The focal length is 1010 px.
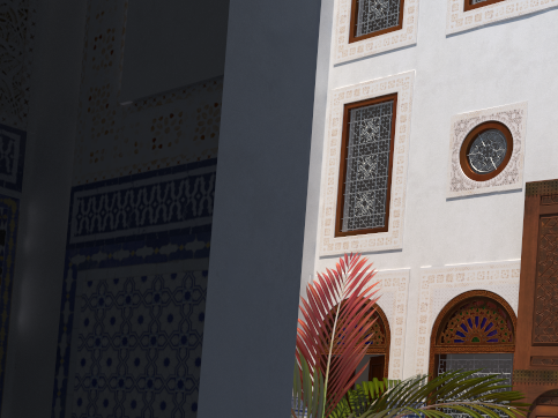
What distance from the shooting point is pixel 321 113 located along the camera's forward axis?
761 centimetres

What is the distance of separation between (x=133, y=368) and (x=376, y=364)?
18.8ft

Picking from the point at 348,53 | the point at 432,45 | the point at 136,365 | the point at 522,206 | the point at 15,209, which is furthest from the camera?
the point at 348,53

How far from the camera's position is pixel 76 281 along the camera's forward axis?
1.49m

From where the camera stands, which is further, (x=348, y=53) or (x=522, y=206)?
(x=348, y=53)

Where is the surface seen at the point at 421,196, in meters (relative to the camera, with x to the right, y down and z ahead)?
(0.95, -0.07, 6.89)

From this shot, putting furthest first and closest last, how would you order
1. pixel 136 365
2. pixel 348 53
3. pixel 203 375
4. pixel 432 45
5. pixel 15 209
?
pixel 348 53 > pixel 432 45 > pixel 15 209 > pixel 136 365 > pixel 203 375

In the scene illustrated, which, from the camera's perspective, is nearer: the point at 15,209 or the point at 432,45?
the point at 15,209

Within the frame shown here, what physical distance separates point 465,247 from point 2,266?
5.23 metres

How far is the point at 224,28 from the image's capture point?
1367 millimetres

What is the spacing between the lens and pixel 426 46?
7.15 meters

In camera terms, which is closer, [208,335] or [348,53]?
[208,335]

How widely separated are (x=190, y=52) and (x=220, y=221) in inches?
14.9

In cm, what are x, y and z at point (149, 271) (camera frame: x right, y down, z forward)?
(-18, 9, 138)

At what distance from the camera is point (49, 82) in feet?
5.46

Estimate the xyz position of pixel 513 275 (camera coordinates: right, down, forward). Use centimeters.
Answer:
(144, 41, 627)

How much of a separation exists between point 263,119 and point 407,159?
5.93 meters

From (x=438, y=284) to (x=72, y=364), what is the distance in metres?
5.34

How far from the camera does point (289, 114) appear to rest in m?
1.20

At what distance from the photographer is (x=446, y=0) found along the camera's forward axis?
713 cm

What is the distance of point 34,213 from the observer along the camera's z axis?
1621 millimetres

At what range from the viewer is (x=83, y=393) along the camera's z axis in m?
1.42

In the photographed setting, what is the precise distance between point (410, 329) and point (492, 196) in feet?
3.27
